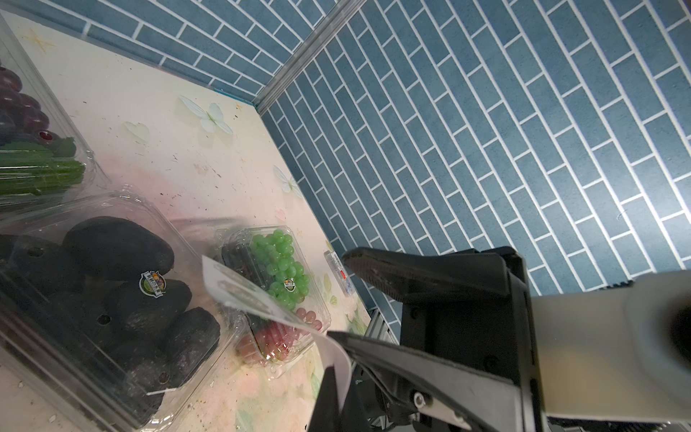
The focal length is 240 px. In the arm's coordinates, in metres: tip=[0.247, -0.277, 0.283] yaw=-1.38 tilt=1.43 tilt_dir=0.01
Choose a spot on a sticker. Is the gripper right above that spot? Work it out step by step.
Sticker: pixel (152, 282)
Where the gripper would land: below the image
Error right in the image ≈ -0.046 m
Error up in the image ≈ 0.101 m
Image right, in the arm's axes = (cos(yaw), sin(yaw)) = (cos(-1.38), sin(-1.38)) = (0.190, -0.982)
Image up, in the arm's axes = (-sin(yaw), cos(yaw)) = (0.982, 0.190)
Move = error right × image right + error up × image up = -0.046 × (0.190, -0.982) + 0.101 × (0.982, 0.190) = (0.090, 0.064) m
Target = tip + move = (0.247, -0.277) + (0.090, 0.064) = (0.337, -0.213) m
Distance to move = √(0.090² + 0.064²) = 0.110 m
Lined up (within 0.02 m)? 0.110 ≥ 0.02, so no
